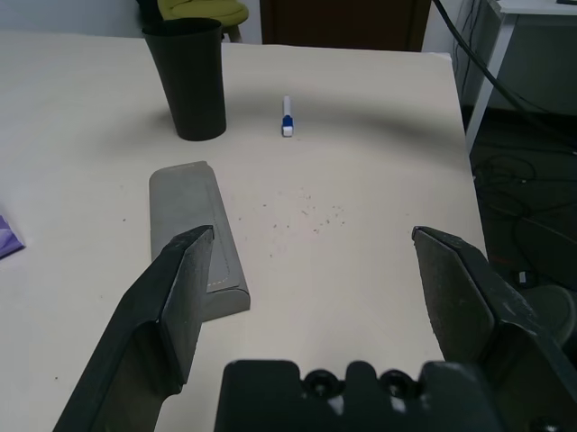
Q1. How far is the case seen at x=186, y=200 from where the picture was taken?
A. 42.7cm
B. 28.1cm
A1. B.

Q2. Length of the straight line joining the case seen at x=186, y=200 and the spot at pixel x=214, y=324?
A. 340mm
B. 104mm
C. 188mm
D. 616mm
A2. B.

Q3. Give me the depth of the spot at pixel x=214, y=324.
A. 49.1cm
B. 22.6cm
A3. B.

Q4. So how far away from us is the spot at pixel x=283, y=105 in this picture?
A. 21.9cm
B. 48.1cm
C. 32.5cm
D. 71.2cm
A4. B.

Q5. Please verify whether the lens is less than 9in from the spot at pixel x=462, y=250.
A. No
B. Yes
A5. B.

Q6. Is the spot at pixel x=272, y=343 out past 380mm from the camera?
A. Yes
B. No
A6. B.

